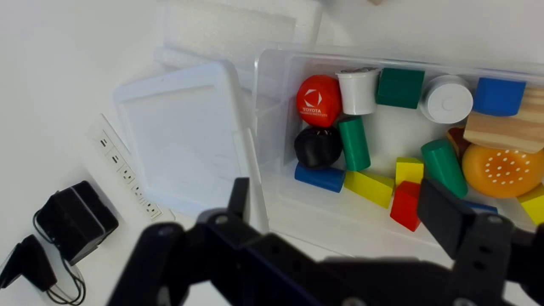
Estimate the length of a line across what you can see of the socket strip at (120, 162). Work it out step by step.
True size ≈ 21.5 cm
Endpoints: (94, 124), (158, 216)
Size in pixels = sqrt((158 - 94)^2 + (216 - 124)^2) = 112 px
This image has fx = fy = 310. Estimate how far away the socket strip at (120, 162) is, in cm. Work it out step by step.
Distance from the camera = focal length * true size / size in pixels = 310 * 21.5 / 112 = 59.5 cm
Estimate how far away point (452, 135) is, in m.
0.331
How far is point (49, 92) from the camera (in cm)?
62.3
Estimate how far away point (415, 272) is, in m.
0.092
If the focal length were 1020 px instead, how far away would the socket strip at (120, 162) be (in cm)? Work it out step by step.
Distance from the camera = focal length * true size / size in pixels = 1020 * 21.5 / 112 = 195.8 cm
